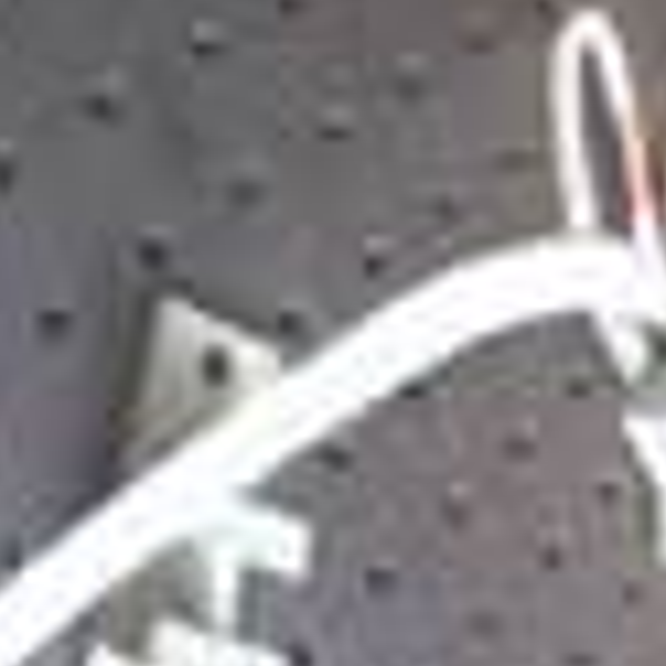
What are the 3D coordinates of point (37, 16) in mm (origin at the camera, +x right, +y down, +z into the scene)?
(-59, -47, 217)

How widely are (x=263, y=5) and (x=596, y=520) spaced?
0.136 m

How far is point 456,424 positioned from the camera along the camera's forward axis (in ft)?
0.891

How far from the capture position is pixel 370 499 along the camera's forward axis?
0.841ft

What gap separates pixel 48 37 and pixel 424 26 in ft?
0.312

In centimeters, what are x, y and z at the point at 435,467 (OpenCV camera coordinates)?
(2.4, 2.4, 26.7)

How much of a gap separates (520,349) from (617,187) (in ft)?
0.167

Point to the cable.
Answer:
[252,435]

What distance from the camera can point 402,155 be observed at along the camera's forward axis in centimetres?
26.5

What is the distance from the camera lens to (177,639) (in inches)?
7.83

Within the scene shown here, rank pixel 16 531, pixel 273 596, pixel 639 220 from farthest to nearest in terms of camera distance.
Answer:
pixel 639 220, pixel 273 596, pixel 16 531

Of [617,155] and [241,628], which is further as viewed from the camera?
[617,155]

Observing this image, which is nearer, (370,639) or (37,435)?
(37,435)

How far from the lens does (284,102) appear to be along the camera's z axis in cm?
24.8

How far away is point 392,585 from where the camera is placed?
0.259 m

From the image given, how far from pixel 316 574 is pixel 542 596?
0.069 m

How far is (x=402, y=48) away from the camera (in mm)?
266

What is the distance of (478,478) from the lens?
275 millimetres
